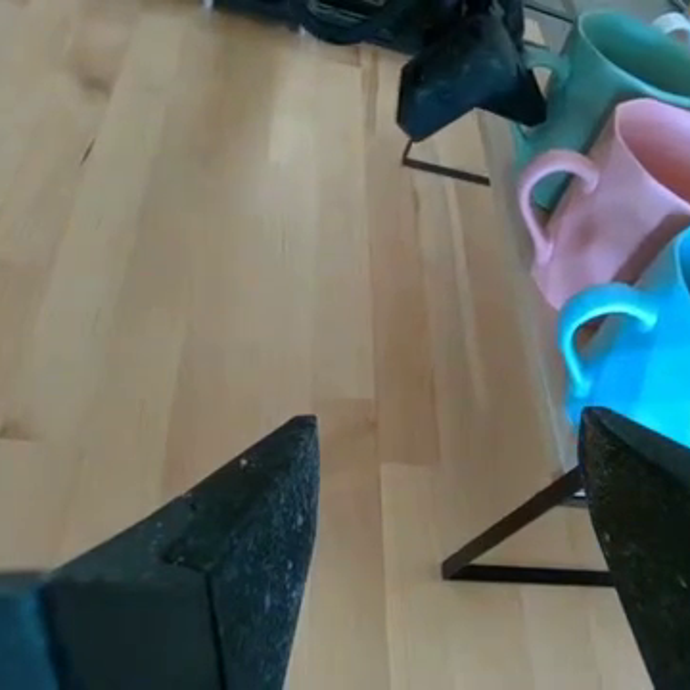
Operator: Sorting the image centre and the cup by x ascending, which comes first, the object or the centre?
Robot: the centre
Operator: Moving sideways at a steady speed, the handle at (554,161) would exit the picture quickest by heading which way, right or left?
Robot: right
Operator: Sorting the image centre and the cup by x ascending, which comes first, the centre or the object?
Robot: the centre
Operator: Suppose the planner flips the frame vertically. Which side, right or left, holds the handle?
Robot: right
